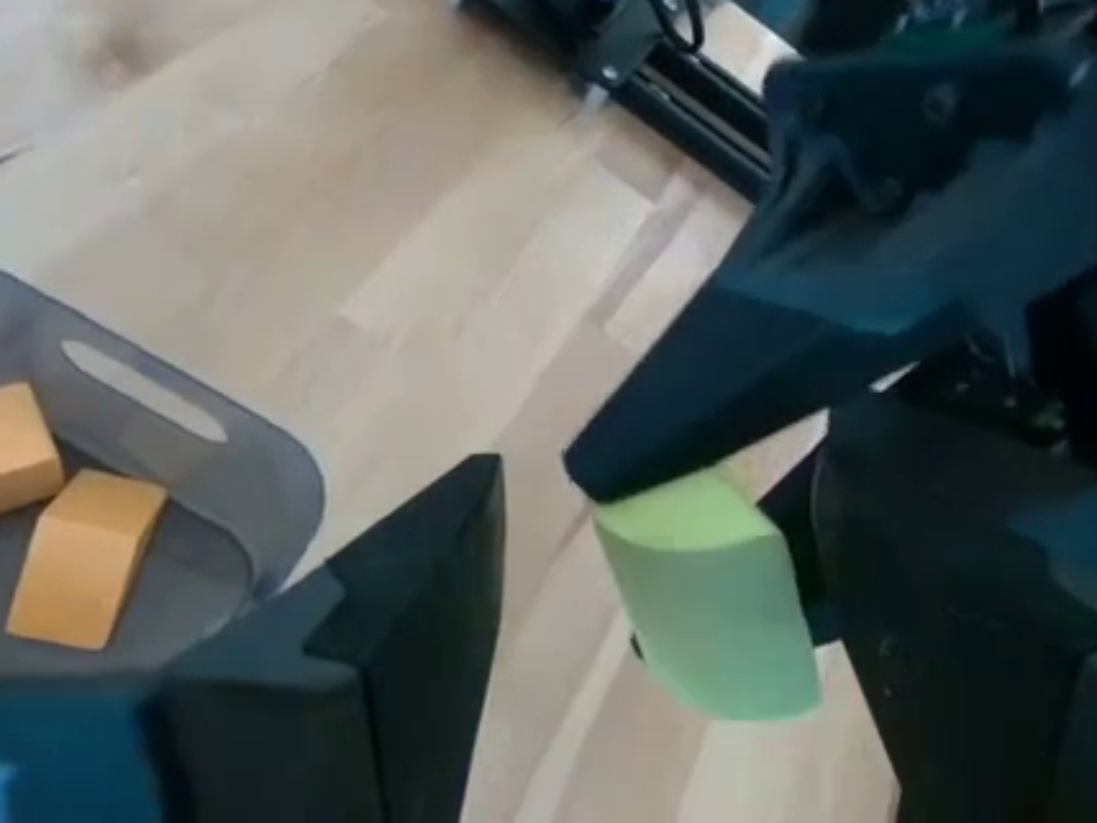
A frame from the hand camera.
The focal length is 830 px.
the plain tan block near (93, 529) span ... 5.6 cm.
